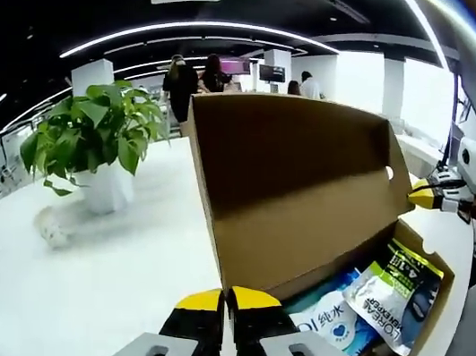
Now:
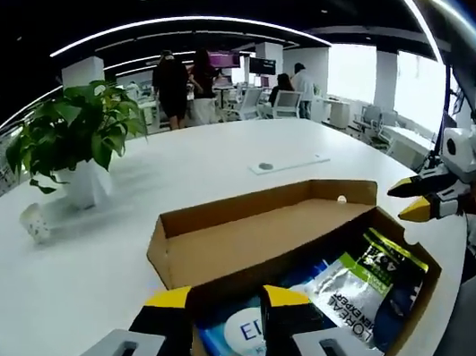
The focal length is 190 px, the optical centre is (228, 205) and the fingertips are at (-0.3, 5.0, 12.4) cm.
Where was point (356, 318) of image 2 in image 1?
[386, 319]
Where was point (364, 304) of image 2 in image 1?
[392, 307]
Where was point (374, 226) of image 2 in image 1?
[396, 237]
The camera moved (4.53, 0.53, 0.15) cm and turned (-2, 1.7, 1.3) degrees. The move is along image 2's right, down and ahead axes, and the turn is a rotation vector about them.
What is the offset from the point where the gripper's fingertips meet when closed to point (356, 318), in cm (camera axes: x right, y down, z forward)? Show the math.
Same point in image 1: (386, 319)
Lens distortion: too large to triangulate
Depth ≈ 12.5 cm
Right of the camera ≈ 12.1 cm
Down from the camera ≈ 10.8 cm
Offset = (right, down, depth) - fingertips = (12.1, 10.8, 12.5) - (-0.3, 5.0, 12.4) = (12.4, 5.8, 0.1) cm
If I closed now, would that point be between the fingertips? no
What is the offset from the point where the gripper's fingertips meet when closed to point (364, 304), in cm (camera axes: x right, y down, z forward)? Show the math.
Same point in image 1: (392, 307)
Lens distortion: too large to triangulate
Depth ≈ 13.4 cm
Right of the camera ≈ 13.6 cm
Down from the camera ≈ 10.0 cm
Offset = (right, down, depth) - fingertips = (13.6, 10.0, 13.4) - (-0.3, 5.0, 12.4) = (13.9, 5.0, 1.0) cm
If I closed now, would that point be between the fingertips? no
